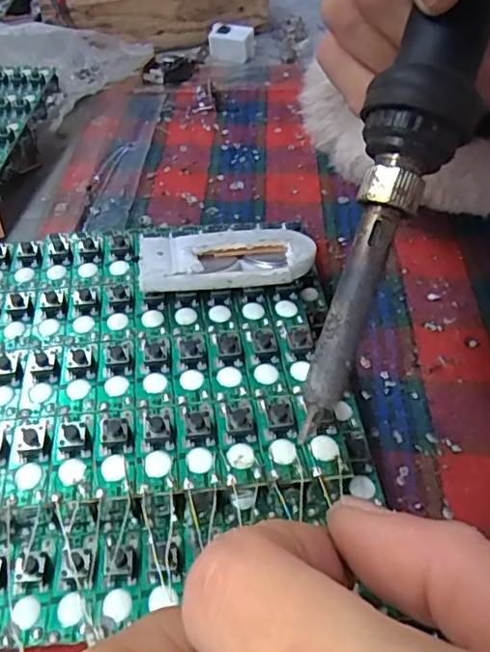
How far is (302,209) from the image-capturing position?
247 millimetres

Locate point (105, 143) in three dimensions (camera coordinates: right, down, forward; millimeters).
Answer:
(-69, -90, 278)

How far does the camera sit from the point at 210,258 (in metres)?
0.171

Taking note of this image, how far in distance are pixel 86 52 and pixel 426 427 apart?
237mm

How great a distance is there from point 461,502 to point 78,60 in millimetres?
257

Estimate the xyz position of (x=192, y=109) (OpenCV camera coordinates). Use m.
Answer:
(-0.028, -0.117, 0.305)

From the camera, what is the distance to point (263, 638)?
0.254 ft

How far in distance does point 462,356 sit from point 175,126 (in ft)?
0.602

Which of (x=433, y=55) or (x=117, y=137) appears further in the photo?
(x=117, y=137)

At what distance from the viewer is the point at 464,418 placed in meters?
0.180

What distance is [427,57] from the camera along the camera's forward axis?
12.1cm

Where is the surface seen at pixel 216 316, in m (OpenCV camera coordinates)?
(-0.008, -0.003, 0.166)

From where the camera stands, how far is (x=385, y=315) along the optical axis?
20.7cm

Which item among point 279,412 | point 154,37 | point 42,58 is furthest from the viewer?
point 154,37

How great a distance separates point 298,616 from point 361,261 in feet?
0.236

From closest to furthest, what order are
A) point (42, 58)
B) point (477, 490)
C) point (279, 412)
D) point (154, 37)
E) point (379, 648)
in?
1. point (379, 648)
2. point (279, 412)
3. point (477, 490)
4. point (42, 58)
5. point (154, 37)

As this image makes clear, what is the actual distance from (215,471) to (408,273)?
12.1 centimetres

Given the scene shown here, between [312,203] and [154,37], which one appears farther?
[154,37]

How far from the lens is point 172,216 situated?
24.2cm

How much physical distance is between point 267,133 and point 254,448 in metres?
0.197

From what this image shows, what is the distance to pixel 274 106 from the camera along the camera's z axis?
1.019 ft

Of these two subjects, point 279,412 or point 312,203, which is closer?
point 279,412

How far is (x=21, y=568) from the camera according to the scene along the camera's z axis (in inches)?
5.15
